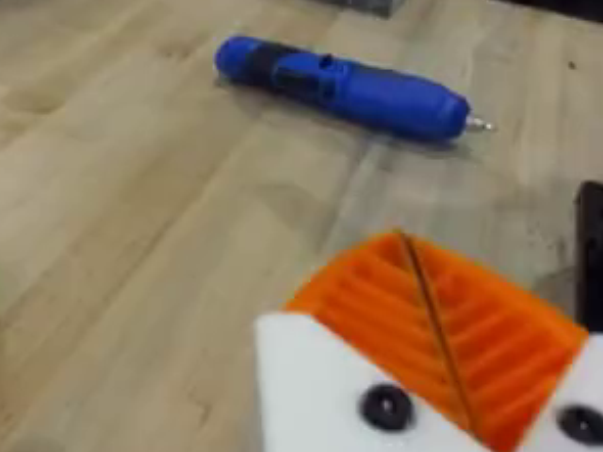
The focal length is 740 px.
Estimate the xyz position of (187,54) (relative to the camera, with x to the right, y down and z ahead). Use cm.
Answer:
(-10.2, -15.2, 65.4)

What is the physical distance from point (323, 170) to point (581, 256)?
0.18 meters

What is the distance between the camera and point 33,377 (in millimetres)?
345

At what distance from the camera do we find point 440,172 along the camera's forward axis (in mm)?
566

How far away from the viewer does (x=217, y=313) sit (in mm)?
403

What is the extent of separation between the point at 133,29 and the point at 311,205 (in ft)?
0.96

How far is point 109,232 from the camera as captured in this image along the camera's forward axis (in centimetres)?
44.2

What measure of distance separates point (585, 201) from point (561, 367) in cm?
44.2

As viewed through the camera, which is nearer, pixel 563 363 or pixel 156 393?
pixel 563 363

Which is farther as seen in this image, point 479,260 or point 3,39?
point 3,39

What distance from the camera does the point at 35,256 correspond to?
16.19 inches

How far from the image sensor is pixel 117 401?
0.34m

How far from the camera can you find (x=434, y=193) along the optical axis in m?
0.54

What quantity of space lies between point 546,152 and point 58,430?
450mm

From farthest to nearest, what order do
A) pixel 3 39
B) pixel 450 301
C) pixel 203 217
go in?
pixel 3 39 → pixel 203 217 → pixel 450 301

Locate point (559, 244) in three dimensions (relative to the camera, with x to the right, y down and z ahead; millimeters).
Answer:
(170, 12, 518)

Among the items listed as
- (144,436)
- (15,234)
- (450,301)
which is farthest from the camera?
(15,234)

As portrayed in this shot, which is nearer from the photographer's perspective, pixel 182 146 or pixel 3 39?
pixel 182 146

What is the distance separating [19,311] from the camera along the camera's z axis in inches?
14.81

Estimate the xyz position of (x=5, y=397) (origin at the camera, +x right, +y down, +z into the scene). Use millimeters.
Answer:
(-137, 80, 332)

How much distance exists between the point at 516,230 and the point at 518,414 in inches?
16.33

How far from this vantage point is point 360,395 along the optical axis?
11.5 centimetres

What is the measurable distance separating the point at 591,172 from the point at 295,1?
1.193ft
